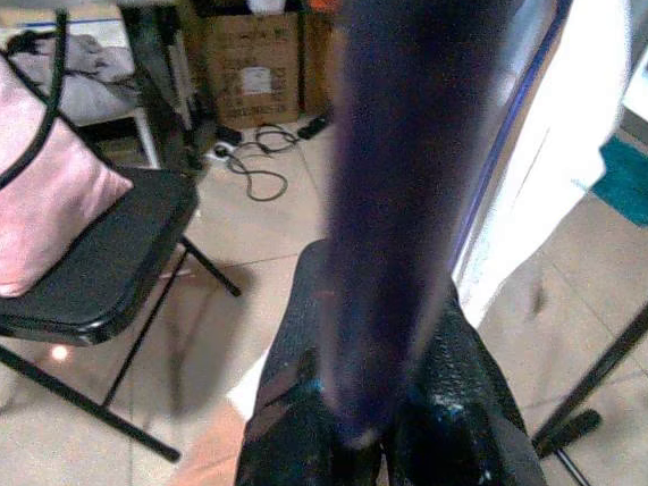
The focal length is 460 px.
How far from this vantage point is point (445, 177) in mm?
61

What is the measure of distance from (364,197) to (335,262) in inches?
0.50

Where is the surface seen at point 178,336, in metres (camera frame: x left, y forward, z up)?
(0.339, 1.070, -0.218)

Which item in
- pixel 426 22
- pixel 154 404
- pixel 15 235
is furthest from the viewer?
pixel 154 404

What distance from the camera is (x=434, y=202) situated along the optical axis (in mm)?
62

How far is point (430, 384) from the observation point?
0.065 metres

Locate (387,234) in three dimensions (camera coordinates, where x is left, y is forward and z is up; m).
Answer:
(-0.009, 0.065, 0.001)

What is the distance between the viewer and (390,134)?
60 mm

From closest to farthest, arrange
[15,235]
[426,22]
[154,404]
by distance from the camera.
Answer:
[426,22] < [15,235] < [154,404]

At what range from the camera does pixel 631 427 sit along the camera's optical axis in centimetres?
90.6

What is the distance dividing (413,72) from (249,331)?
1055mm

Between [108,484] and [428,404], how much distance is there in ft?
3.226

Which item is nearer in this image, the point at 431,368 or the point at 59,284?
the point at 431,368

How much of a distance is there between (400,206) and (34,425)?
112.7 cm

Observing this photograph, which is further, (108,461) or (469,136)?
(108,461)

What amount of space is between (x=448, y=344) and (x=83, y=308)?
0.719 metres

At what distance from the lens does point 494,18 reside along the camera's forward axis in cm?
5.6

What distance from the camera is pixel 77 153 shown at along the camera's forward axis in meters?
0.786

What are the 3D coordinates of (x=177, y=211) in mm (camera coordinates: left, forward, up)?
(270, 845, 57)

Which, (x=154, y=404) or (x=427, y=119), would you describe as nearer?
(x=427, y=119)

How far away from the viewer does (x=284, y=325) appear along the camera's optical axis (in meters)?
0.080

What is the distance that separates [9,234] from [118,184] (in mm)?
225

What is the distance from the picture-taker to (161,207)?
0.838 meters
